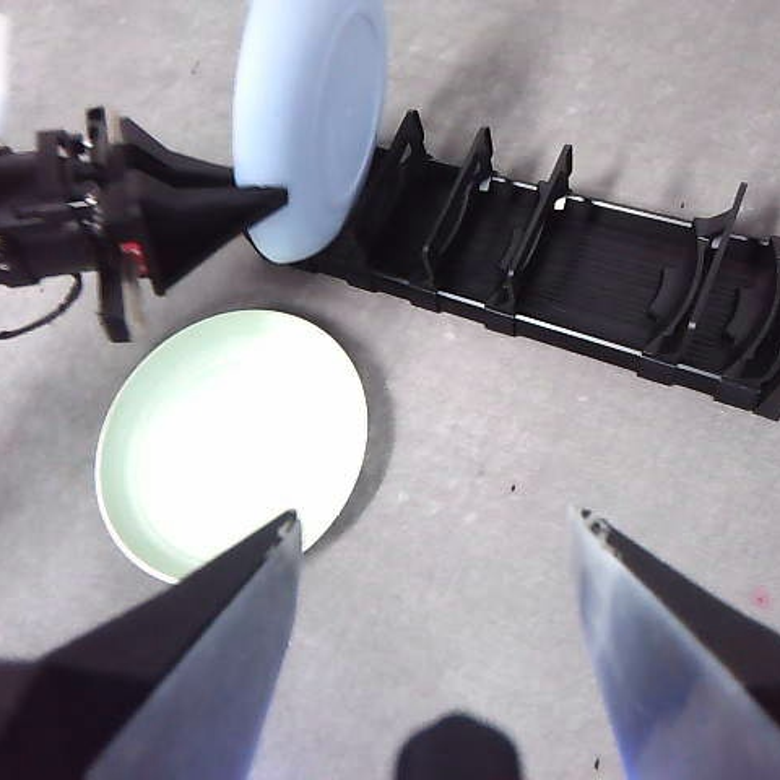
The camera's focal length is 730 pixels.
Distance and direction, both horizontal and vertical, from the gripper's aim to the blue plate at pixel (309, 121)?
left by 76 mm; up by 63 mm
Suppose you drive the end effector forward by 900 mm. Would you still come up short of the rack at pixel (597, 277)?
no
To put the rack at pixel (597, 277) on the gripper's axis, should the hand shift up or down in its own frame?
down
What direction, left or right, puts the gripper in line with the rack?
right
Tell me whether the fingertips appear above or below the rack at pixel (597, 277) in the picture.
below
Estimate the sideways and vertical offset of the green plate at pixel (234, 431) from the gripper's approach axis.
left by 157 mm; down by 152 mm
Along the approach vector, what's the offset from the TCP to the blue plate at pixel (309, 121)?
324 mm
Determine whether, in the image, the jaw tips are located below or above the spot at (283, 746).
above
